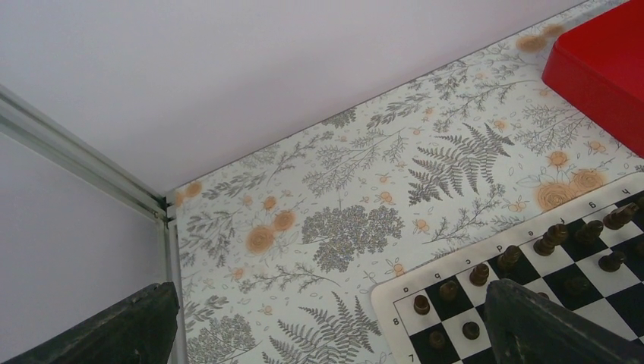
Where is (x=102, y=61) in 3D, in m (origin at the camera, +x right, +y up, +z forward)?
(-0.251, 0.136, 0.369)

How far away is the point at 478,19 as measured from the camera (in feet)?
1.580

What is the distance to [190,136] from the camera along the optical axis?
485 mm

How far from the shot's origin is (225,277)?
43.0cm

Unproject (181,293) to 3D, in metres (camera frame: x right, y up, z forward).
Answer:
(-0.191, -0.151, 0.440)

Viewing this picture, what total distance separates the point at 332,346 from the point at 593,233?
286 millimetres

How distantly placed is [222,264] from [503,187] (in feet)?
1.218

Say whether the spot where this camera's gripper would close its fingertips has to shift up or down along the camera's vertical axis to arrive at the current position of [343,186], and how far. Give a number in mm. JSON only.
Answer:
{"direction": "up", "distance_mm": 26}

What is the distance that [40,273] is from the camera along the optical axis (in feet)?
1.089

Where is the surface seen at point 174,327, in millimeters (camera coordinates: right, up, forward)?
(-43, -42, 94)

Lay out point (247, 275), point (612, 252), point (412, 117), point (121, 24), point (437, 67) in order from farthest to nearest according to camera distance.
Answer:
point (437, 67) → point (412, 117) → point (247, 275) → point (121, 24) → point (612, 252)

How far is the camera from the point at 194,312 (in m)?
0.415

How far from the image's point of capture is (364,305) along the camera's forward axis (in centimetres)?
36.6

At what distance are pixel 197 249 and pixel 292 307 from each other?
0.169 metres

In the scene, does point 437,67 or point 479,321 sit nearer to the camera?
point 479,321

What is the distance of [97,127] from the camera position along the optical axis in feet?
1.404

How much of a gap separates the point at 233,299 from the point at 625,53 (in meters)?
0.604

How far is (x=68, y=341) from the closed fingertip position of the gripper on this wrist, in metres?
0.060

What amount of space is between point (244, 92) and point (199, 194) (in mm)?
178

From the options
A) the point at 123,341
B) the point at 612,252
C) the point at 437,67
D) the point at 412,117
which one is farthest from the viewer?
the point at 437,67

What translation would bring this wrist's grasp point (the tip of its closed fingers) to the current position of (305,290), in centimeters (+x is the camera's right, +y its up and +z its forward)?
(-2.3, -9.6, 29.8)

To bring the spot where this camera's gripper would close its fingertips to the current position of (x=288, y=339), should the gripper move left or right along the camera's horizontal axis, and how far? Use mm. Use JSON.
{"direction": "left", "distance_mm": 41}

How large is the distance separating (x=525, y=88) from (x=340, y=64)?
0.856 ft

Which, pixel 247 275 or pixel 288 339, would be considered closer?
pixel 288 339

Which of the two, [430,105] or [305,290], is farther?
[430,105]

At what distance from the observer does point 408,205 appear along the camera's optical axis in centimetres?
41.3

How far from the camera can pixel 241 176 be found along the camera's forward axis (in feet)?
1.678
